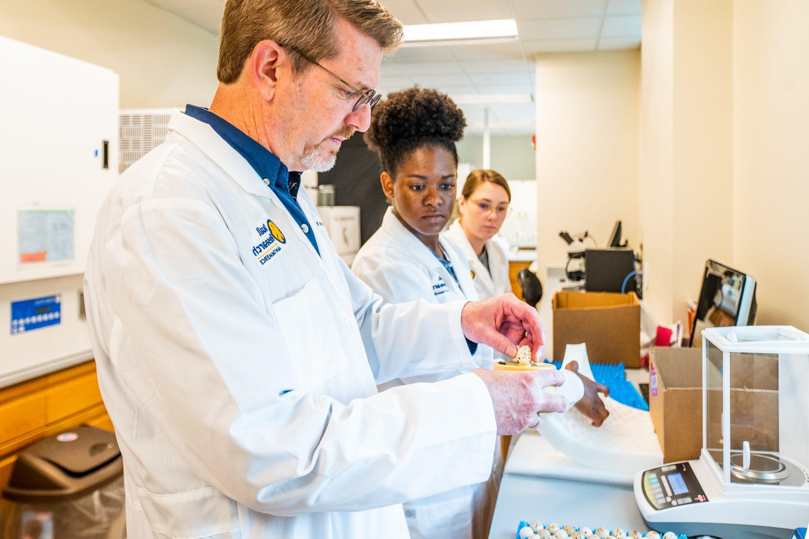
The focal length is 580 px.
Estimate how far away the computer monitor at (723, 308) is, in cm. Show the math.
Opposite edges: (713, 259), (694, 346)
Real size ≈ 23.9 cm
Size in the image = sqrt((713 - 694)^2 + (346 - 259)^2) = 89 px
Depth = focal length * real size / size in the image = 580 * 23.9 / 89 = 155.8 cm
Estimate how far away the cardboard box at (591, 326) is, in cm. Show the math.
Opposite edges: (552, 329), (640, 329)
Real size ≈ 33.8 cm
Size in the image = 640 - 552 = 88 px
Depth = focal length * real size / size in the image = 580 * 33.8 / 88 = 222.8 cm
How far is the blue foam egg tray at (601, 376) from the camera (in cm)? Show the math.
Opposite edges: (556, 360), (648, 410)
Real size ≈ 34.4 cm
Size in the image = sqrt((648 - 556)^2 + (410 - 360)^2) = 105 px
Depth = focal length * real size / size in the image = 580 * 34.4 / 105 = 190.0 cm
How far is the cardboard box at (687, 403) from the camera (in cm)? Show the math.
Opposite edges: (649, 404), (777, 404)
Real size ≈ 26.0 cm
Size in the image = 777 - 649 = 128 px
Depth = focal length * real size / size in the image = 580 * 26.0 / 128 = 117.8 cm
